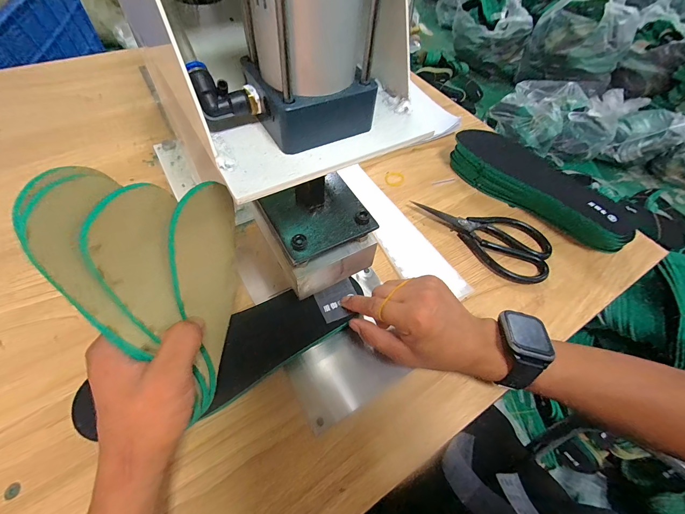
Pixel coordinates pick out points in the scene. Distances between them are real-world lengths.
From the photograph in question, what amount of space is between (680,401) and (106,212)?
0.415 metres

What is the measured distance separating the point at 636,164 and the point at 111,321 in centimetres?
251.1

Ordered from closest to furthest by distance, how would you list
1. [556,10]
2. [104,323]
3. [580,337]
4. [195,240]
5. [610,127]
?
[104,323] < [195,240] < [580,337] < [610,127] < [556,10]

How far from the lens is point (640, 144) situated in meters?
1.752

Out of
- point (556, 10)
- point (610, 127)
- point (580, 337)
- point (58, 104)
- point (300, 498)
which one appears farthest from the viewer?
point (556, 10)

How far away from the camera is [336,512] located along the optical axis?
0.799ft

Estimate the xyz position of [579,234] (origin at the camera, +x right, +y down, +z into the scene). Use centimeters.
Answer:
(32.3, -3.0, 41.3)

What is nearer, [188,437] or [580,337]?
[188,437]

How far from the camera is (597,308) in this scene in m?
0.368

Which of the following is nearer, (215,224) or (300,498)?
(215,224)

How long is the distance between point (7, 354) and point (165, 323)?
23.7 cm

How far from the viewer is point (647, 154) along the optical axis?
1.764m

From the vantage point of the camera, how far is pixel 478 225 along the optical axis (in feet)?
1.373

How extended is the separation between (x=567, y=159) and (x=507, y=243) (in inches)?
69.48

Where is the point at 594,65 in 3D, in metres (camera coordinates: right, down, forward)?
(1.552, -1.177, 1.871)

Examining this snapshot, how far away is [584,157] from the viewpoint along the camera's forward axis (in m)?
1.744

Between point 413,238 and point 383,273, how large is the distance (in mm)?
70

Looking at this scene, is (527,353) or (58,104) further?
(58,104)

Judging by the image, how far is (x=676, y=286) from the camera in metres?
0.606

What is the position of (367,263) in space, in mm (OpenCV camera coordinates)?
(24, 6, 291)

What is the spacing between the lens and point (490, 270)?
385 mm

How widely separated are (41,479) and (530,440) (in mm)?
1012

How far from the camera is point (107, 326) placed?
0.171 m
